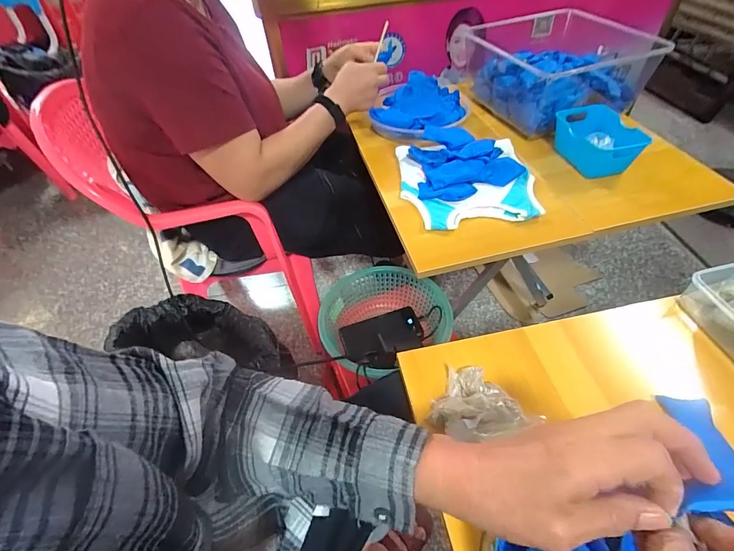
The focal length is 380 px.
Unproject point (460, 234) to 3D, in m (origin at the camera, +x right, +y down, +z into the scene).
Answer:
(0.154, -0.067, 0.629)

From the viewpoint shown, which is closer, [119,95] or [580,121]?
[119,95]

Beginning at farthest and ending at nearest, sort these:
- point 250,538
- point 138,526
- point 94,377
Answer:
point 250,538
point 94,377
point 138,526

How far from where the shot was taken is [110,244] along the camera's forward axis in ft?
4.88

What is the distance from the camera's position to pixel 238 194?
0.74 meters

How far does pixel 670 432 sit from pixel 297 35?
1185mm

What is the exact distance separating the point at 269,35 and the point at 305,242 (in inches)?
25.57

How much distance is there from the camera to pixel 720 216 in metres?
1.28

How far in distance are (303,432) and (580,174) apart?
2.211ft

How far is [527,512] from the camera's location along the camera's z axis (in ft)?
0.71

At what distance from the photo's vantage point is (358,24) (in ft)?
3.44

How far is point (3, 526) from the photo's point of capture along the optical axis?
0.16 m

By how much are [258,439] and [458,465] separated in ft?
0.48

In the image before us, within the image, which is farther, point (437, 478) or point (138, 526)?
point (437, 478)

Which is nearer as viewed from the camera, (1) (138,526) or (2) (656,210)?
(1) (138,526)

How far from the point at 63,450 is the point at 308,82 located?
2.890 ft

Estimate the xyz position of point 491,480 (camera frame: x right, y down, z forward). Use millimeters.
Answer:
(74, 122, 228)

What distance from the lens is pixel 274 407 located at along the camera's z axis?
0.29 m

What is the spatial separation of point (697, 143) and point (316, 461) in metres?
2.06

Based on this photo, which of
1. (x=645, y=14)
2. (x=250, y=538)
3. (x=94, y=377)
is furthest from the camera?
(x=645, y=14)

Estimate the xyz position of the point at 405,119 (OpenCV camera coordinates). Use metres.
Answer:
(0.089, -0.357, 0.877)

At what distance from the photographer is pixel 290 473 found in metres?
0.28

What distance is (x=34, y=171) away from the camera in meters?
1.88
